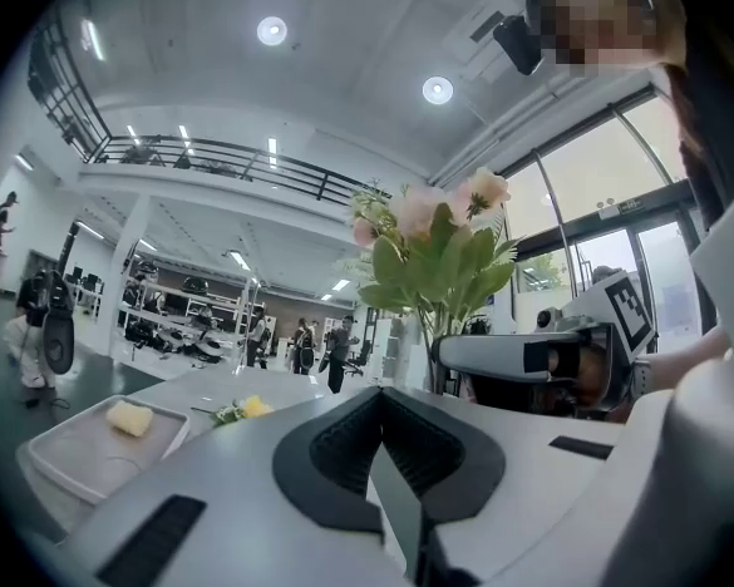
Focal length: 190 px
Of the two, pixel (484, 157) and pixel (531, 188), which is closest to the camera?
pixel (531, 188)
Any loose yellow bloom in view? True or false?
true
